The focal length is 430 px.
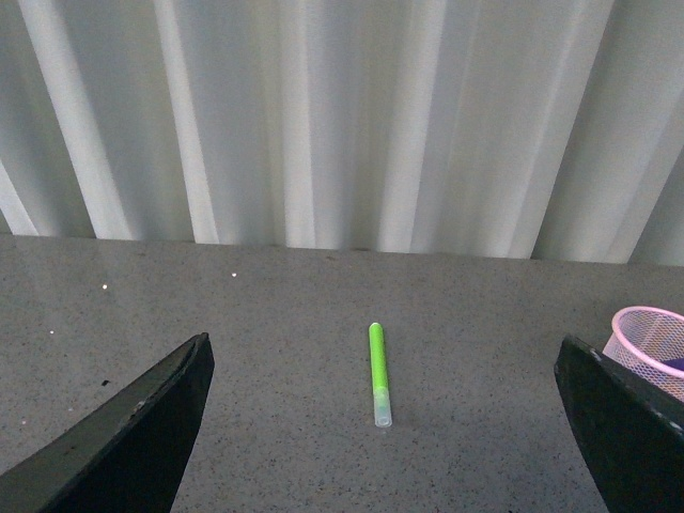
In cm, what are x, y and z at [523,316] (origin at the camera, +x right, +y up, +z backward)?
(23.3, -7.0, -54.6)

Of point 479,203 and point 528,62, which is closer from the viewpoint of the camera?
point 528,62

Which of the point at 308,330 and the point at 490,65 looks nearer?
the point at 308,330

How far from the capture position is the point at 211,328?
50.2 cm

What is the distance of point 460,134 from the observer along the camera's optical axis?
0.603 m

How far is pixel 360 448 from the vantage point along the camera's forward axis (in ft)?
1.223

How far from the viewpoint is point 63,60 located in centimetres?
52.2

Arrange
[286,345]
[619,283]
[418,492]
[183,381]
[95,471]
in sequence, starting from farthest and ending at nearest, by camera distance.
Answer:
[619,283] → [286,345] → [418,492] → [183,381] → [95,471]

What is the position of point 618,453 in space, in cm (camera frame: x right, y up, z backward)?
(5.2, -3.6, -7.9)

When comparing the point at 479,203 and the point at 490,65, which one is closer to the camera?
the point at 490,65

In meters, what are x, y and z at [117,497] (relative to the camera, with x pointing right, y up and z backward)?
(-0.035, -0.036, -0.065)

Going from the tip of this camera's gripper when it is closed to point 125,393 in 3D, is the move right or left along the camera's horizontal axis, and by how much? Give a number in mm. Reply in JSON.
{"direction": "left", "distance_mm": 47}

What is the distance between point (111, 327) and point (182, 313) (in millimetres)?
79

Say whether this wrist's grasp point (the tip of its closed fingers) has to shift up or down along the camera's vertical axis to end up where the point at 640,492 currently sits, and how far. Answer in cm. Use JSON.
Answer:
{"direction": "down", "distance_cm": 1.9}

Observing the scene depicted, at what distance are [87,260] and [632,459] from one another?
0.689 meters

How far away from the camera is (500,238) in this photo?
0.663m

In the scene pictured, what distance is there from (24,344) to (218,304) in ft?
0.696

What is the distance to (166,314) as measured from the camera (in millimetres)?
521

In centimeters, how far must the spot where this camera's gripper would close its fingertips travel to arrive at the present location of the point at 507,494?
31.8

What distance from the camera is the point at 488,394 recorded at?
0.433 meters

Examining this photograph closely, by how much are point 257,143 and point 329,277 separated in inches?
8.92

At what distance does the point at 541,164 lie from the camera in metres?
0.583

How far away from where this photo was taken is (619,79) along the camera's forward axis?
0.547 meters

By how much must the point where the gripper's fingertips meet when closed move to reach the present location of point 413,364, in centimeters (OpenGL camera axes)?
(6.9, -9.0, -36.2)

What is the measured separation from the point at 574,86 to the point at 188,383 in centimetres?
60.3

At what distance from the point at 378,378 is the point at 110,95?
1.671 ft

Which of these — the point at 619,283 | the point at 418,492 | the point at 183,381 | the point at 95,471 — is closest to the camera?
the point at 95,471
